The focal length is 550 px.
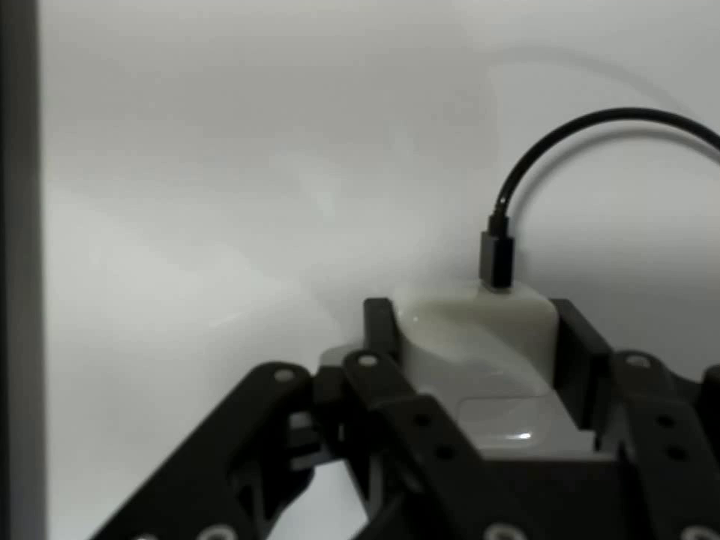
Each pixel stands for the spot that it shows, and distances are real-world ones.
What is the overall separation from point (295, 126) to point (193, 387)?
0.287 feet

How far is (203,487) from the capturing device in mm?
87

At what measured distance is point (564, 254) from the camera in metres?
0.188

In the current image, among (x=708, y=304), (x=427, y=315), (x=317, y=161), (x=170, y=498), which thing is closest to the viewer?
(x=170, y=498)

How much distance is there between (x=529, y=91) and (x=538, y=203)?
0.038 meters

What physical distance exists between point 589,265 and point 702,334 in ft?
0.170

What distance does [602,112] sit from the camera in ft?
0.602

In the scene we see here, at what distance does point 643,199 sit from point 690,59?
0.170 feet

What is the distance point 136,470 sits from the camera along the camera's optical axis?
17.1 centimetres

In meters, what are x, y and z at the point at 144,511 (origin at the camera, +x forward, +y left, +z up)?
(0.082, 0.032, -0.036)

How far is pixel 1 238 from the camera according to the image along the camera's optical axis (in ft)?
0.532

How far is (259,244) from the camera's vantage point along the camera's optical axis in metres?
0.173

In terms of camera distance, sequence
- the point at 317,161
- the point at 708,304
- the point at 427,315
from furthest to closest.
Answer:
the point at 708,304
the point at 317,161
the point at 427,315

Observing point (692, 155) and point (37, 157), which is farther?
point (692, 155)

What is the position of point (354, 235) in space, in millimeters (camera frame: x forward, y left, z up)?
(177, 2, 11)

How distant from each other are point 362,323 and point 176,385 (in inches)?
2.40

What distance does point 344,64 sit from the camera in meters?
0.174

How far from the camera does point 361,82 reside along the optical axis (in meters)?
0.175

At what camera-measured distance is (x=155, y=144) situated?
167mm

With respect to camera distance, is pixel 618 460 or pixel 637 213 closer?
pixel 618 460

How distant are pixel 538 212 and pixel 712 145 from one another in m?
0.068

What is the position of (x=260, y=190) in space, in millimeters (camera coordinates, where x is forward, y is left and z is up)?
(172, 31, 25)

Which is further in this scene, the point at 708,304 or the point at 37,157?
the point at 708,304
